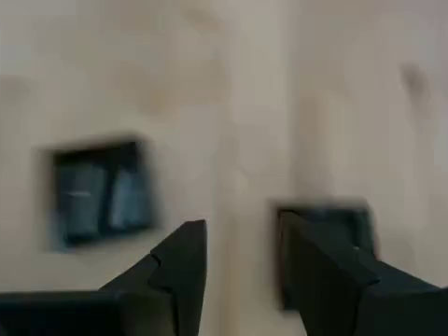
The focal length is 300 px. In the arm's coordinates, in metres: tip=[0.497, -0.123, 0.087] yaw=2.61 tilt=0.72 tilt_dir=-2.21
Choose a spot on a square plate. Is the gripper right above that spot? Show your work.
Square plate: pixel (98, 190)
Going straight down, the gripper lands at: (216, 250)
Offset right in the image ≈ -0.075 m
Offset up in the image ≈ 0.036 m
Image right, in the arm's axes = (cos(yaw), sin(yaw)) = (cos(2.61), sin(2.61)) = (-0.862, 0.507)
Image up, in the arm's axes = (-sin(yaw), cos(yaw)) = (-0.507, -0.862)
Move = offset right * image right + offset up * image up = -0.075 * (-0.862, 0.507) + 0.036 * (-0.507, -0.862) = (0.046, -0.069) m
New position = tip + move = (0.497, -0.123) + (0.046, -0.069) = (0.543, -0.192) m
Distance to move = sqrt(0.046^2 + (-0.069)^2) = 0.083 m
Lined up (within 0.02 m)? 0.083 >= 0.02, so no
